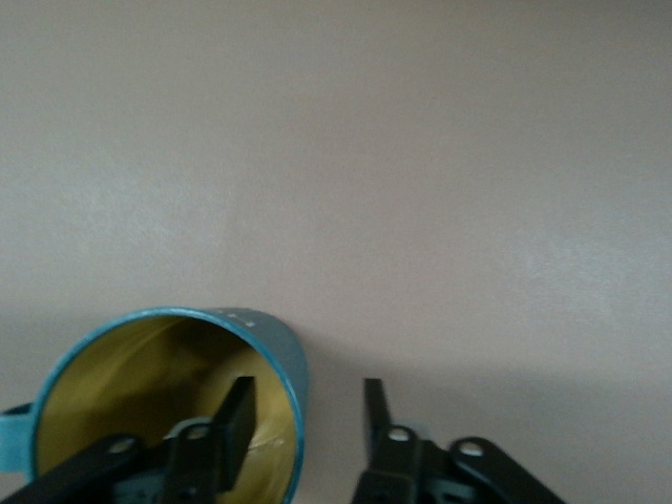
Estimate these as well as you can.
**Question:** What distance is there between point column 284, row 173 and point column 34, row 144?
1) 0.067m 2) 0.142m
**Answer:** 2) 0.142m

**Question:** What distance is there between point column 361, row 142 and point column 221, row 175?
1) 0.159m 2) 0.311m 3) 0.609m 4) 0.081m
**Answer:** 4) 0.081m

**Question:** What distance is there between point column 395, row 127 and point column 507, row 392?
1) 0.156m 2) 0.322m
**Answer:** 1) 0.156m

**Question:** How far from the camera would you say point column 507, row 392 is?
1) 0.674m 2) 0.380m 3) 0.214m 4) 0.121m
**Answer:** 3) 0.214m

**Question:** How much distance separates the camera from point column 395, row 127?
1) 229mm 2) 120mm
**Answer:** 1) 229mm

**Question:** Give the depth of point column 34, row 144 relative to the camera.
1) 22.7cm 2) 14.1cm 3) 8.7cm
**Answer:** 1) 22.7cm

